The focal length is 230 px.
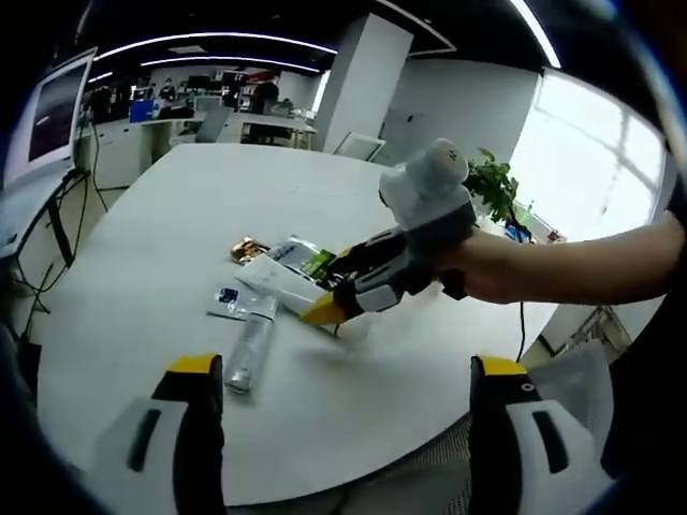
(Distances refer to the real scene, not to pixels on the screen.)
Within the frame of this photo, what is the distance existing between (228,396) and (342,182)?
71.1 cm

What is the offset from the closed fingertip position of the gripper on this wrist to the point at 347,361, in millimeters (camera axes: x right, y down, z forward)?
(2, 67, 113)

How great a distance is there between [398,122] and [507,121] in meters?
1.868

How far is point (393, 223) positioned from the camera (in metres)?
0.589

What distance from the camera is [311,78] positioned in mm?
4714

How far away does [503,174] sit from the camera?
2.828ft

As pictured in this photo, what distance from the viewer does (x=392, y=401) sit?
20.6 centimetres

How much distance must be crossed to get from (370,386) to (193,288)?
0.249m

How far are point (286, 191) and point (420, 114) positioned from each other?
10.801ft

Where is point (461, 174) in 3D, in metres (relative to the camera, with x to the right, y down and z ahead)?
(0.082, -0.060, 0.141)

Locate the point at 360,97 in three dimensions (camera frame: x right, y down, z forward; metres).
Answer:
(0.158, -2.047, 2.375)

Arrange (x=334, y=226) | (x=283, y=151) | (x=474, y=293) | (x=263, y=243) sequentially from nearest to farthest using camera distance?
(x=474, y=293) < (x=263, y=243) < (x=334, y=226) < (x=283, y=151)

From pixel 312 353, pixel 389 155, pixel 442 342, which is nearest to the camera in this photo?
pixel 312 353

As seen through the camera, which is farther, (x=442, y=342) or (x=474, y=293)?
(x=442, y=342)

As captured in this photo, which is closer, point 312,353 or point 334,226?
point 312,353

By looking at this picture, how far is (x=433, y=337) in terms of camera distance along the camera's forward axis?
30.0 centimetres

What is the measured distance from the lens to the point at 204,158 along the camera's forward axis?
0.642 metres

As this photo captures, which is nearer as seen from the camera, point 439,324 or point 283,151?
point 439,324

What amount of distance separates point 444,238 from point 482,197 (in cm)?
91.7

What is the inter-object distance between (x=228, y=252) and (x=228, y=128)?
83.75 inches

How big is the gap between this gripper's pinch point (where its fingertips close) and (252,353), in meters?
0.110

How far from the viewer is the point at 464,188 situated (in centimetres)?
15.4

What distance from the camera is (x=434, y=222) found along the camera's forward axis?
0.534 feet

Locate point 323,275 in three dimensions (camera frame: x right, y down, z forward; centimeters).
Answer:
(-3.6, 2.7, 33.9)

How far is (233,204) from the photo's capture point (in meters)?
0.439

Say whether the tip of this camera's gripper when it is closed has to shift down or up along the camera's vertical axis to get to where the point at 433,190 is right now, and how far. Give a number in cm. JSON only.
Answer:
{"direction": "up", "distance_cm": 9.8}

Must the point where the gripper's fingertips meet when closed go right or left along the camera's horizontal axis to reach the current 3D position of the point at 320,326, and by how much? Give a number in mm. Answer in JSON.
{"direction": "left", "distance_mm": 31}
